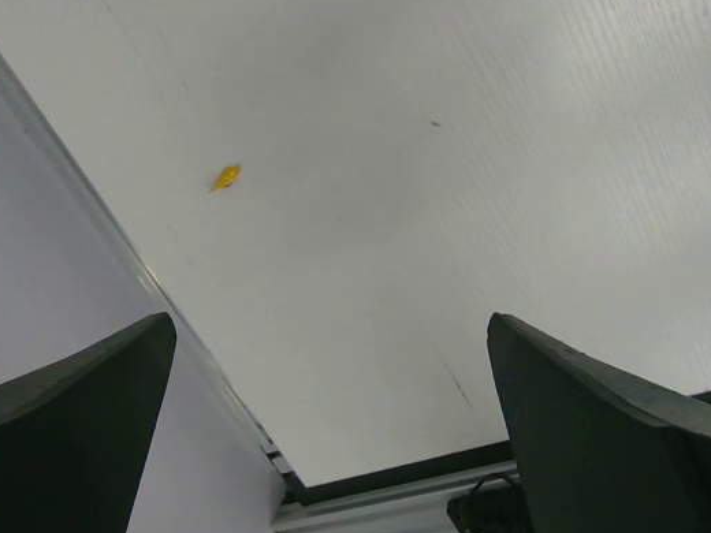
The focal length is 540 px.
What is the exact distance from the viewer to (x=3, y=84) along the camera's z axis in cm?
47.8

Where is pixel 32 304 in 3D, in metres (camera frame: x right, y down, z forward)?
(-0.284, 0.033, 0.457)

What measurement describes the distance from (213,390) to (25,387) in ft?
1.72

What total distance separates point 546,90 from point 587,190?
0.239 feet

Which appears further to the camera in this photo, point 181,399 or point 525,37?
point 181,399

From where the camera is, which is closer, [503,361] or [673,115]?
[503,361]

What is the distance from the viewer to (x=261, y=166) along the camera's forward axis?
42.0 centimetres

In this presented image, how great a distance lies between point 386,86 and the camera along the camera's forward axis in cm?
37.1

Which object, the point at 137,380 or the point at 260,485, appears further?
the point at 260,485

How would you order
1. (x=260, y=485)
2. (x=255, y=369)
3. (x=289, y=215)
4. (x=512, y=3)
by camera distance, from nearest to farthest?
(x=512, y=3), (x=289, y=215), (x=255, y=369), (x=260, y=485)

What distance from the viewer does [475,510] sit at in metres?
0.50

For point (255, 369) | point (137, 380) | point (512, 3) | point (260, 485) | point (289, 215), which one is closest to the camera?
point (137, 380)

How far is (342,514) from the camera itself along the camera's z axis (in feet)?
1.86

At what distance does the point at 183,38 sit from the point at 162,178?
116mm

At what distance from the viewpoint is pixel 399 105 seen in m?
0.37

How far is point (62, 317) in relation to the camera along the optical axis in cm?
47.7

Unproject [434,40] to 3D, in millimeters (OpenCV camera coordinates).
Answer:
(51, -148, 351)

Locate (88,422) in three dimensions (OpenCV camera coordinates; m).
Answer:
(-0.050, 0.029, 0.098)

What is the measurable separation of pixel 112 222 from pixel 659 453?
1.689 ft

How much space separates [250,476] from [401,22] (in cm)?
49.6

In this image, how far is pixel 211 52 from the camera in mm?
392

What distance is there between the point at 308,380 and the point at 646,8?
382mm

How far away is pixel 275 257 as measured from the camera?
45.3cm
